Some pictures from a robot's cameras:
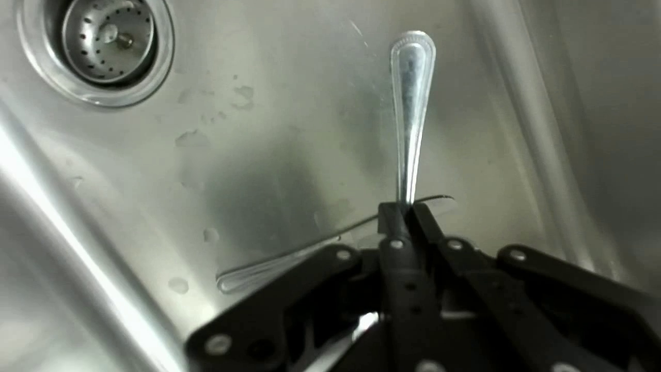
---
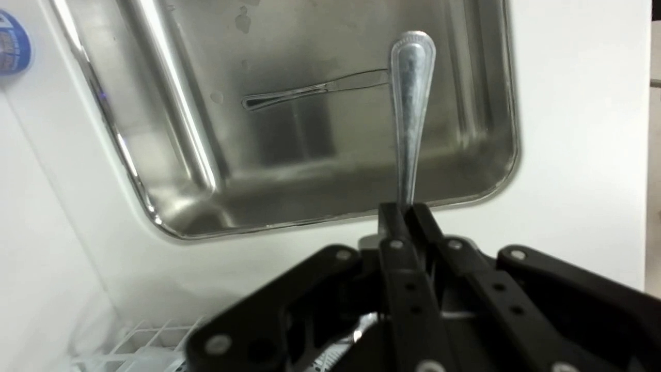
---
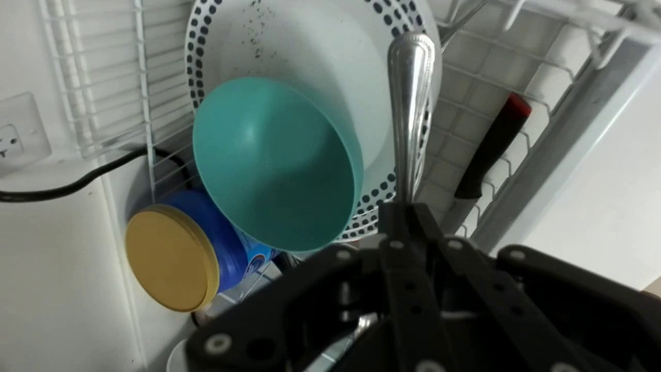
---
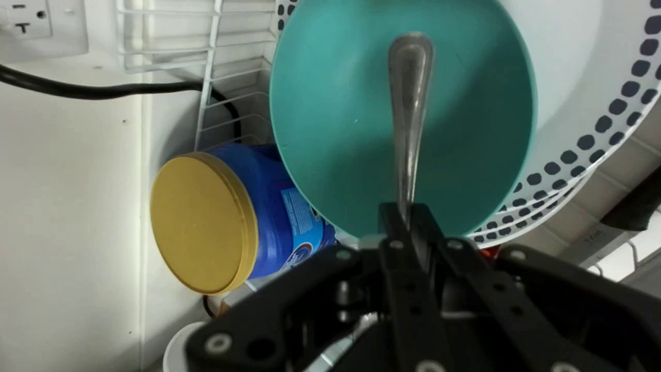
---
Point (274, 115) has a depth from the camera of 28.1cm.
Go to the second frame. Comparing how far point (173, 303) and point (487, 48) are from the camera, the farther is point (173, 303).
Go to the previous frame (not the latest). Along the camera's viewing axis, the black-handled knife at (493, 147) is 39.5cm out.
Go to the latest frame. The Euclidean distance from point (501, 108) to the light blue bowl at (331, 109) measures 13.6cm.
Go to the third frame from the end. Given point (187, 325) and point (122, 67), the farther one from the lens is point (187, 325).
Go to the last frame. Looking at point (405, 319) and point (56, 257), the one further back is point (56, 257).
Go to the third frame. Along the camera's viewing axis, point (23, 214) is 40.8cm out.
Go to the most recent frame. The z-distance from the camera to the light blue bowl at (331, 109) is 30.5cm.
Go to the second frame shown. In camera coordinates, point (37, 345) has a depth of 46.4cm.
